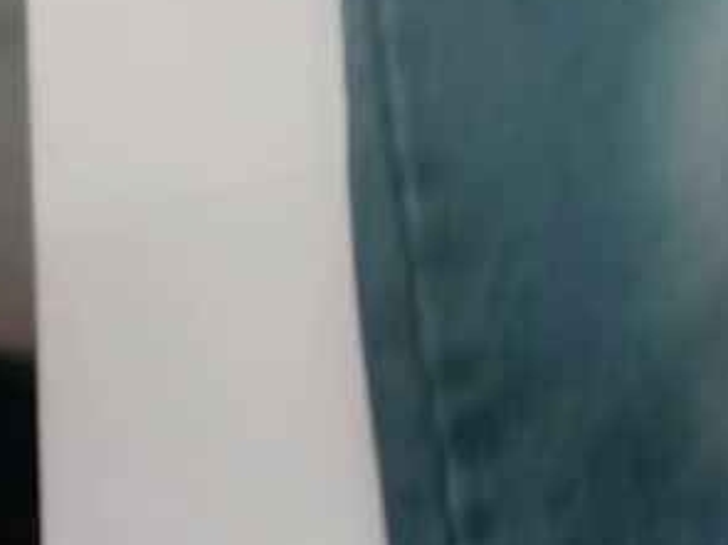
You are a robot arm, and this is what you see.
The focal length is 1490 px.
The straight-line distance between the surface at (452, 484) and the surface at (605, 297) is 1.9 inches.
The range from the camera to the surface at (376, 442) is 11.2 inches.
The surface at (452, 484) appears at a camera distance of 10.8 inches.
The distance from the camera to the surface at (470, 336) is 11.5 inches.
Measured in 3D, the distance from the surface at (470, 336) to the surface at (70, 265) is 3.6 inches.
